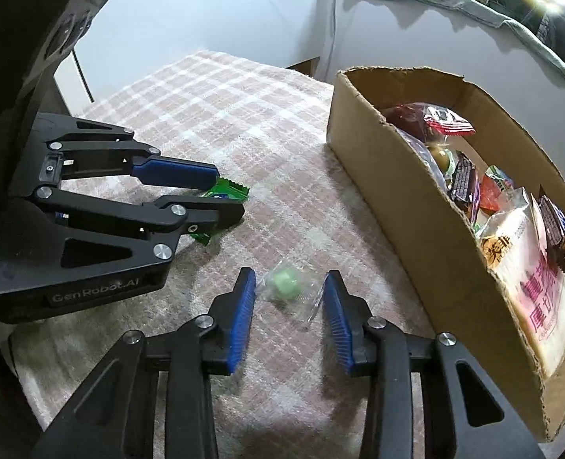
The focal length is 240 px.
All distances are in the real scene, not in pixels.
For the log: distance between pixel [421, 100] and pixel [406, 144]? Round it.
Estimated: 13 centimeters.
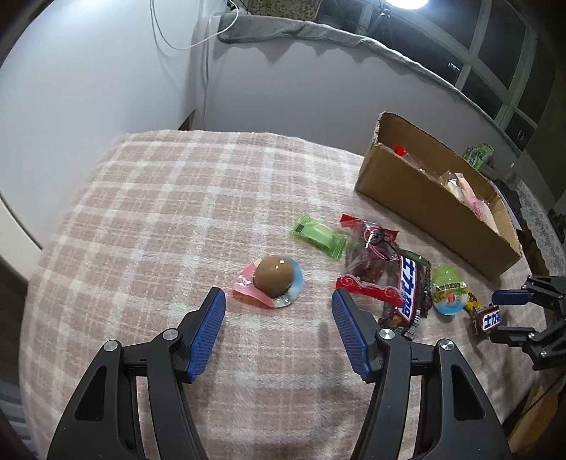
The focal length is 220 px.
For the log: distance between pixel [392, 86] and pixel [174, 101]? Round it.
Estimated: 65 centimeters.
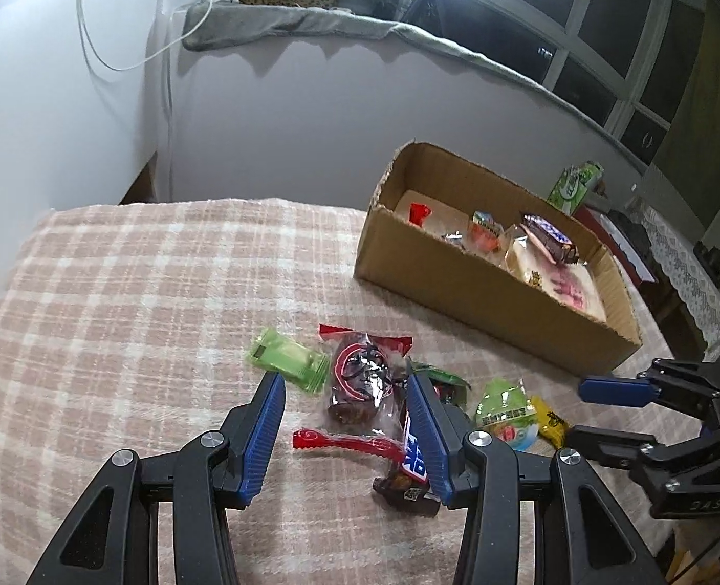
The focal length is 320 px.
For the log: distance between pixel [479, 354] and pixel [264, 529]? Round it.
Estimated: 18 centimeters.
